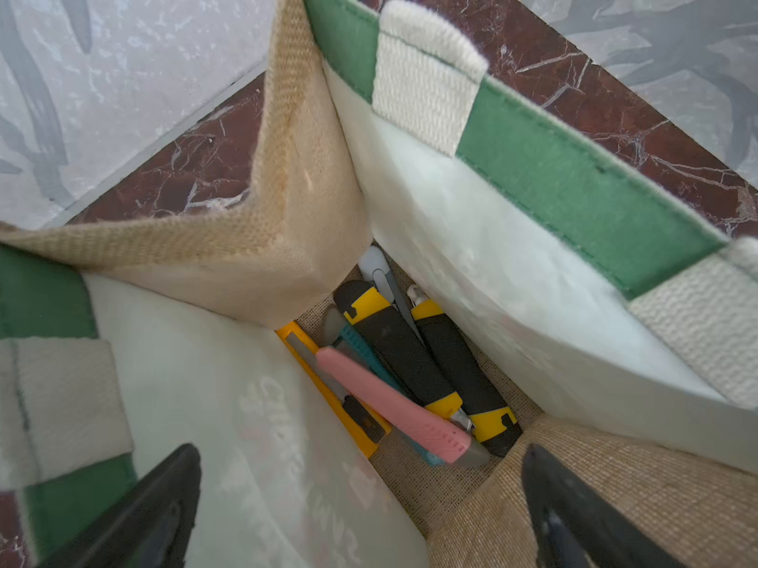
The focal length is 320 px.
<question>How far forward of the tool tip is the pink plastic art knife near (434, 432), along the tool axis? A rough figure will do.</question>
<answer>12 cm</answer>
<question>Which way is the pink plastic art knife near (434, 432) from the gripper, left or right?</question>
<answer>right</answer>
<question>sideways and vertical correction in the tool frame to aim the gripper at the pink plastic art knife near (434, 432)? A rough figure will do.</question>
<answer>6 cm right, 13 cm down</answer>
